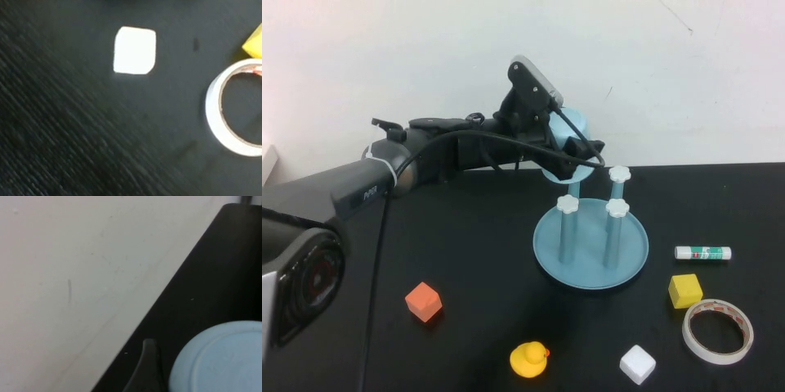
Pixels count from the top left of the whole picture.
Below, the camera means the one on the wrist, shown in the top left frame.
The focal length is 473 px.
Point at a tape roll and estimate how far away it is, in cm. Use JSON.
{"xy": [255, 106], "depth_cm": 46.8}
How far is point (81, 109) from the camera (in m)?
0.437
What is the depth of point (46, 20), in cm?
44.4
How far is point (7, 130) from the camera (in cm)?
42.2
